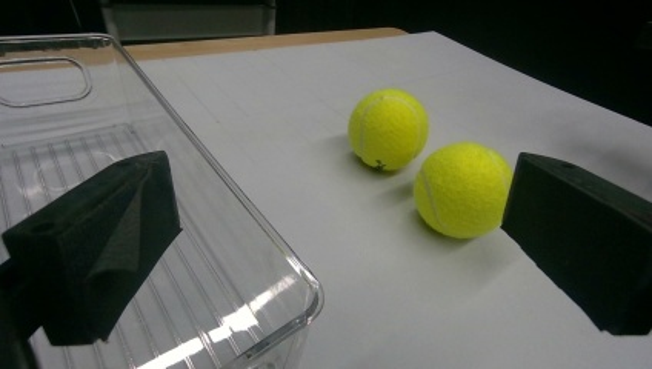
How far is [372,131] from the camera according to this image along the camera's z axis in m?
0.256

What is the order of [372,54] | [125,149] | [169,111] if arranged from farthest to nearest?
[372,54] → [125,149] → [169,111]

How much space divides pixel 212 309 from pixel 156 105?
121 millimetres

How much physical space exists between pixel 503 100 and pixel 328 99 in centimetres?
26.1

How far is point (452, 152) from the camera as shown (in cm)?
21.9

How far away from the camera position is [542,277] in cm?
22.7

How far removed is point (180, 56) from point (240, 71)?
8.5 centimetres

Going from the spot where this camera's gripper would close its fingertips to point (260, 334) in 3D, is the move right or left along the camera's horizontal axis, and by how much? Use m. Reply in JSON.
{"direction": "left", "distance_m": 0.038}

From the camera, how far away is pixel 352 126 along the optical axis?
0.882 feet

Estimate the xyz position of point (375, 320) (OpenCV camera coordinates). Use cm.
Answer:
(2.7, 7.5, 18.4)

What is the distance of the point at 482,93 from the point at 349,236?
0.358 meters

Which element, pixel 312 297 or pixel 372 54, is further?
pixel 372 54

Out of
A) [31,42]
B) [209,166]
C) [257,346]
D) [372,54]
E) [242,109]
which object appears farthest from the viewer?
[372,54]

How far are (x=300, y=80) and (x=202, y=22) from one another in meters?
1.386

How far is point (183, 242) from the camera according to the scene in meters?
0.203

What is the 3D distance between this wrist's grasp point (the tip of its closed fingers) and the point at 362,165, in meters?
0.187

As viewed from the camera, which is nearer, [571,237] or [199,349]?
[571,237]

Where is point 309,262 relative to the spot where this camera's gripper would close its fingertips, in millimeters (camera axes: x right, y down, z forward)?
(-15, 53, 100)

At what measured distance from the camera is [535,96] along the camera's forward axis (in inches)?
19.77

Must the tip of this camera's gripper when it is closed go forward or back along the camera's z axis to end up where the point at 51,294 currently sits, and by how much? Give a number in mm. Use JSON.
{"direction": "back", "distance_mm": 52}

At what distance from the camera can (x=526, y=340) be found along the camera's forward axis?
7.44 inches

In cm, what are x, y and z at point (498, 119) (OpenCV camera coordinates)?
(21.6, -8.2, 41.5)

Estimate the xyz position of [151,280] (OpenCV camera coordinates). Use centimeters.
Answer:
(-9.5, 5.2, 18.0)

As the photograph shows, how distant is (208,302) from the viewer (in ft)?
0.579

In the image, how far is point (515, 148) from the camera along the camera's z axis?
36.2cm

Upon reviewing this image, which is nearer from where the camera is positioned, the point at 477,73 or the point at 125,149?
the point at 125,149

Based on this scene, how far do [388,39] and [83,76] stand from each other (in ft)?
1.606
